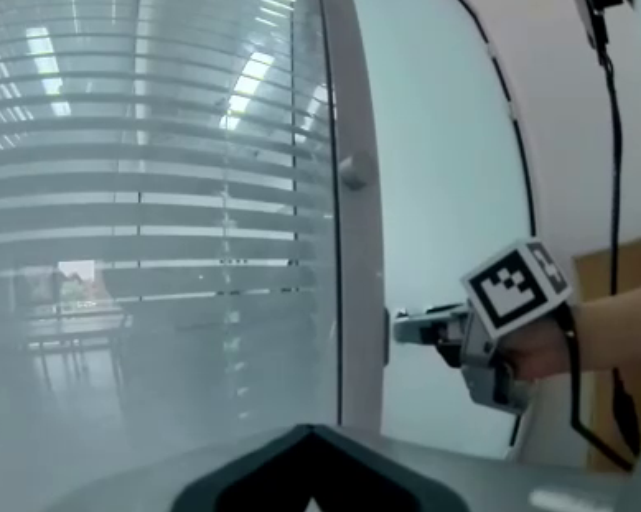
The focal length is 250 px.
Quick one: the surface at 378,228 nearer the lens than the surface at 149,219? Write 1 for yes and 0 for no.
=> 0
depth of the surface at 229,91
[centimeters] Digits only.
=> 17.8
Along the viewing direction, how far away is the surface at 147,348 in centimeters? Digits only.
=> 12.6
